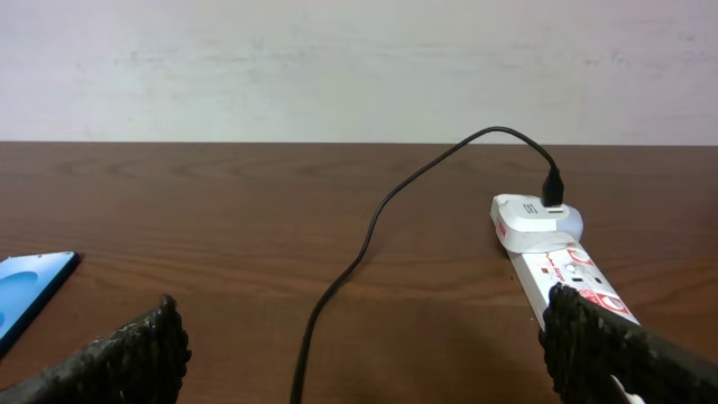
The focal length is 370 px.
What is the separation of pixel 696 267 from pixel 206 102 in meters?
0.671

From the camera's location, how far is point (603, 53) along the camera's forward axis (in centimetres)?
52.7

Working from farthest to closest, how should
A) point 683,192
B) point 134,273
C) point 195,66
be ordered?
1. point 195,66
2. point 683,192
3. point 134,273

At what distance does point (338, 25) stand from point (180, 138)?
34.2cm

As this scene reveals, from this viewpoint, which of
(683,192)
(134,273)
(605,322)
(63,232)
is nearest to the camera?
(605,322)

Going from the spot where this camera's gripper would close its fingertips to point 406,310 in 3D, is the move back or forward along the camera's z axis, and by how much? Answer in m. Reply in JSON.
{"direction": "forward", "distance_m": 0.214}

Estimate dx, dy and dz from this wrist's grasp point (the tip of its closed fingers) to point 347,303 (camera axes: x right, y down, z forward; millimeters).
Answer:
(-7, 56, 223)

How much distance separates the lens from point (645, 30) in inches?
20.02

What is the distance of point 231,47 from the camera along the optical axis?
0.560 meters

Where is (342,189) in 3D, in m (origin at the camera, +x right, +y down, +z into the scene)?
(-0.017, -0.014, 0.487)

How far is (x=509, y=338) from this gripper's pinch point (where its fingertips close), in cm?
23.3

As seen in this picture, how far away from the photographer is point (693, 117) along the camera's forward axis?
0.564 metres

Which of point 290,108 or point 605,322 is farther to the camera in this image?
point 290,108

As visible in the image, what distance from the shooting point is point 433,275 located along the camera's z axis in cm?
34.2

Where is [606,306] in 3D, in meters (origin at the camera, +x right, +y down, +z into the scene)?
(0.188, 0.080, 0.270)

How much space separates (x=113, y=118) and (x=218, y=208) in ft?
1.139

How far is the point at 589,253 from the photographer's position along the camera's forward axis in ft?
1.188

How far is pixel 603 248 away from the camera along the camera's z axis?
368 millimetres

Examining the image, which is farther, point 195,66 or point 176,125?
point 176,125

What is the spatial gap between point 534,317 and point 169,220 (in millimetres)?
401

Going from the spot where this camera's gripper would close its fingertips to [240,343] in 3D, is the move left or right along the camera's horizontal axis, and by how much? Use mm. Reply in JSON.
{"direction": "left", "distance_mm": 90}

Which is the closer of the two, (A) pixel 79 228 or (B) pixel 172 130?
(A) pixel 79 228

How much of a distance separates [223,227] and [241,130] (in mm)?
261

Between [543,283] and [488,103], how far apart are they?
1.182ft

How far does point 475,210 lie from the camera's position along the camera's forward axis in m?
0.431

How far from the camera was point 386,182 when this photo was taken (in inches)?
19.59

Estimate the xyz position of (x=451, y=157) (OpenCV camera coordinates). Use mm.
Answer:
(147, -64, 556)
